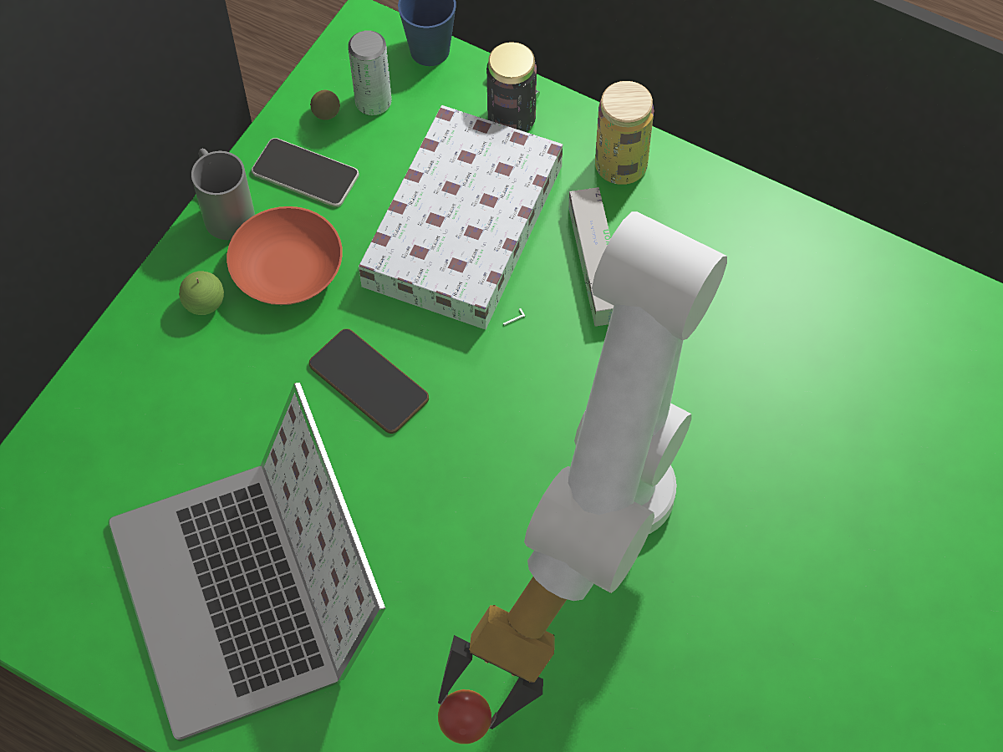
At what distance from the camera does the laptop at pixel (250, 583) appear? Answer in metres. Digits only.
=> 2.21
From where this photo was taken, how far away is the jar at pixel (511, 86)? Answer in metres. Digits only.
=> 2.44
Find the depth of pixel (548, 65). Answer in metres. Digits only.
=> 2.97
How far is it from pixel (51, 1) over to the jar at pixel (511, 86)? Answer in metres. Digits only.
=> 0.65
